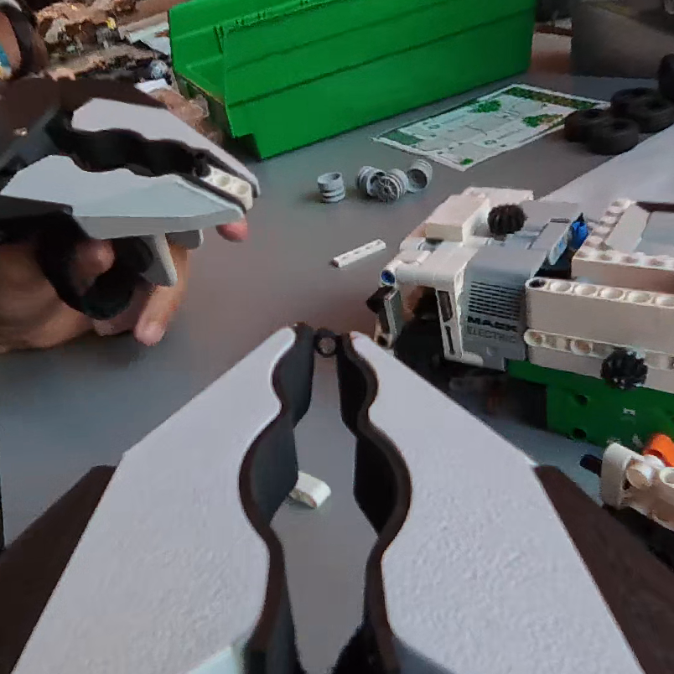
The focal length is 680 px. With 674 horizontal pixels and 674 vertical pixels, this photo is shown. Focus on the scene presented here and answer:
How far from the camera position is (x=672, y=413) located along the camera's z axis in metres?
0.219

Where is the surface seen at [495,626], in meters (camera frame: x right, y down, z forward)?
(0.017, 0.032, 0.069)

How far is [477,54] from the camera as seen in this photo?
2.001 feet

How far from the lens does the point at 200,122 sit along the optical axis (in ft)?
1.952

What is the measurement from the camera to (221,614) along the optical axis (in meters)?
0.071

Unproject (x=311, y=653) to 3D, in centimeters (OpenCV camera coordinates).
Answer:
(-0.8, 9.7, 19.6)

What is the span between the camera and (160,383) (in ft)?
1.107

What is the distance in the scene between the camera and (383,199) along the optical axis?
0.460 m

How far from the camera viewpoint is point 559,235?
9.77 inches

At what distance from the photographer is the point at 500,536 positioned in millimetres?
82

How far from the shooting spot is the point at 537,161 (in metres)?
0.469

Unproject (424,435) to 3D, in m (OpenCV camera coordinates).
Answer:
(0.013, 0.016, 0.101)
